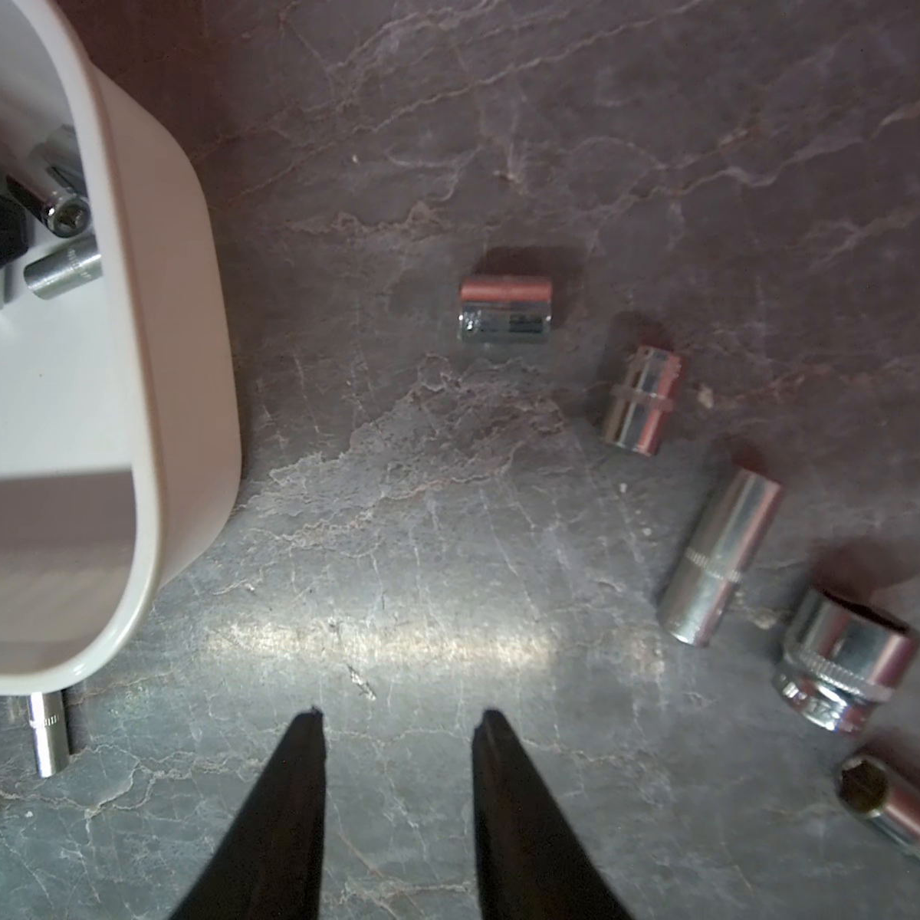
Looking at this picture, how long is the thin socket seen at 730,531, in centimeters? 4.7 centimeters
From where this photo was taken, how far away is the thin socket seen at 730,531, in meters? 0.139 meters
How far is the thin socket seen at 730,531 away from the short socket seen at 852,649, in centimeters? 3.7 centimeters
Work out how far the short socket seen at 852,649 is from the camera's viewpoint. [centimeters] 12.9 centimeters
